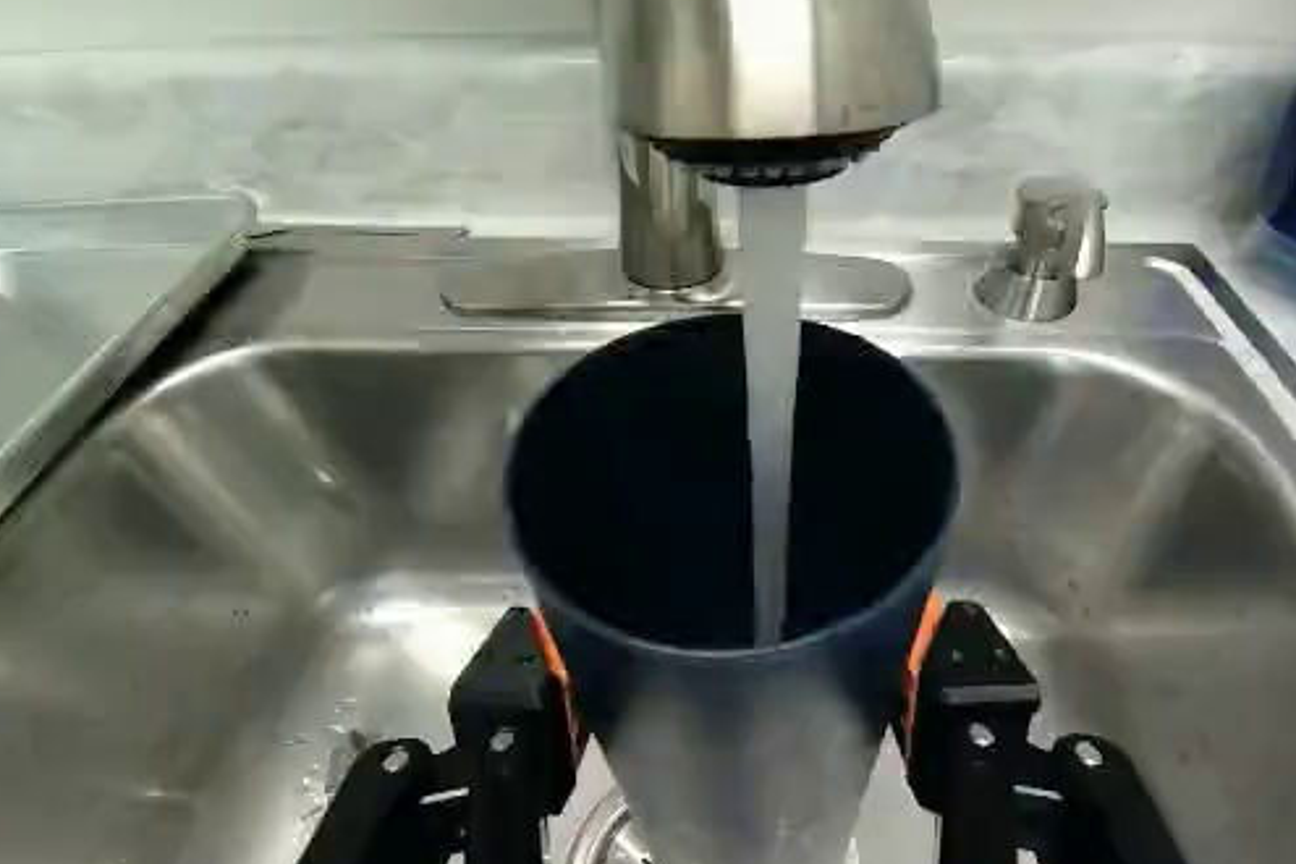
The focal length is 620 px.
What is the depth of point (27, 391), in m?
0.288
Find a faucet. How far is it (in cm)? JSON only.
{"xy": [760, 1], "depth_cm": 8.3}
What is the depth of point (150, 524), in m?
0.298
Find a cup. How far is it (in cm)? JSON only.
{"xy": [603, 480], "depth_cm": 14.4}
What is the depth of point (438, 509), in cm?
39.5
